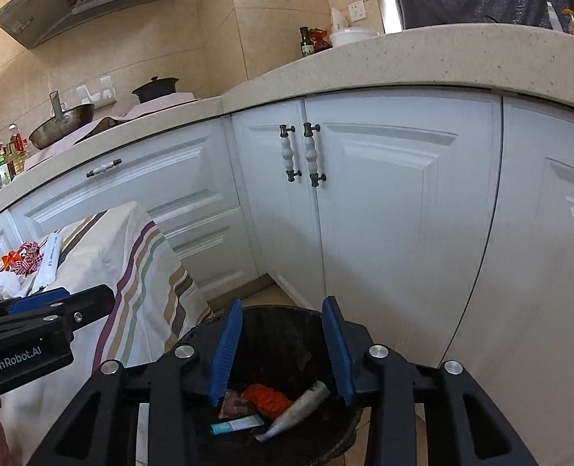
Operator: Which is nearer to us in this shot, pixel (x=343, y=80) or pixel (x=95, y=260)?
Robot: pixel (x=95, y=260)
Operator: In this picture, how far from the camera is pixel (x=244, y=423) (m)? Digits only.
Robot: 0.308
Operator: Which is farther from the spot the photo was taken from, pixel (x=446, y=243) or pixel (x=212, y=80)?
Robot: pixel (x=212, y=80)
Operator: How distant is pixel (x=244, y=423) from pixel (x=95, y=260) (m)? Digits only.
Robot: 0.313
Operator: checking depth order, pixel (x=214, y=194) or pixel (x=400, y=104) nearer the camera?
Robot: pixel (x=400, y=104)
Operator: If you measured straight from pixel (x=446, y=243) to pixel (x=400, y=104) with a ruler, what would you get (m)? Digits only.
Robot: 0.181
